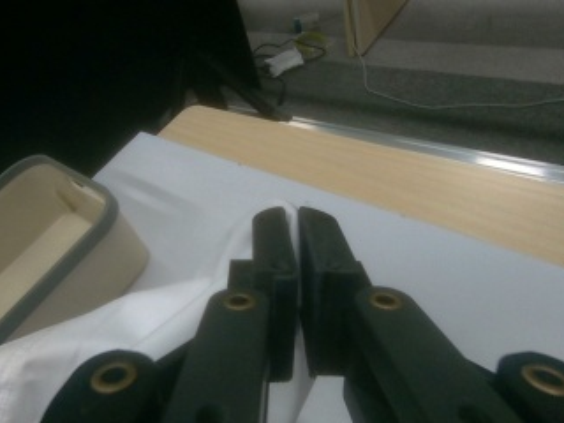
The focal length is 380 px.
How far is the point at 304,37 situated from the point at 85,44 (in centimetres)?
113.0

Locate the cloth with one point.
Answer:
[103,344]

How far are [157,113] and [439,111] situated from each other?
1042 mm

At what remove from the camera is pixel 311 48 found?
1849 millimetres

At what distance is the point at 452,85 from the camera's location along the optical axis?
1.466 metres

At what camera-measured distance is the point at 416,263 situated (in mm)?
324

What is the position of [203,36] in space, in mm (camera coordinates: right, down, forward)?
(-297, -663, 1426)

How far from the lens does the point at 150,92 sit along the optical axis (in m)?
1.370

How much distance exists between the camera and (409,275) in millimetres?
319

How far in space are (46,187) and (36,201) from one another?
21 mm

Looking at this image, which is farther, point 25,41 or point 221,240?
point 25,41

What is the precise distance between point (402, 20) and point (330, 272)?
2.052 meters

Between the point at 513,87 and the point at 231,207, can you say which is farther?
the point at 513,87

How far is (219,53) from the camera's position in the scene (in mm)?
1481

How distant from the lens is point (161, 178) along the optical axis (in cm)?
47.6

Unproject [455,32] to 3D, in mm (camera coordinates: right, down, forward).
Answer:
(734, -759, 1670)

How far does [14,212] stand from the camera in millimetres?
425
